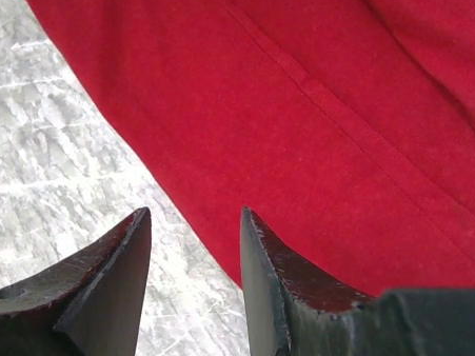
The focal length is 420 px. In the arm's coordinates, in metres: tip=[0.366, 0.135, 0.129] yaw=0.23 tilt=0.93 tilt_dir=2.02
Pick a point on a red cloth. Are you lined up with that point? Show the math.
Red cloth: at (328, 75)
Where the gripper would land if lowered straight down: (250, 202)
Gap right in the image ≈ 0.046 m
Gap up in the image ≈ 0.077 m
Image right, in the arm's axes = (cos(yaw), sin(yaw)) = (cos(0.23), sin(0.23)) = (0.974, 0.228)
Image up, in the arm's axes = (-sin(yaw), cos(yaw)) = (-0.228, 0.974)
Move = gap right × image right + gap up × image up = 0.046 × (0.974, 0.228) + 0.077 × (-0.228, 0.974) = (0.027, 0.085) m
New position = tip + move = (0.366, 0.135) + (0.027, 0.085) = (0.393, 0.220) m
Distance to move = √(0.027² + 0.085²) = 0.089 m
Lined up (within 0.02 m)? 0.089 ≥ 0.02, so no
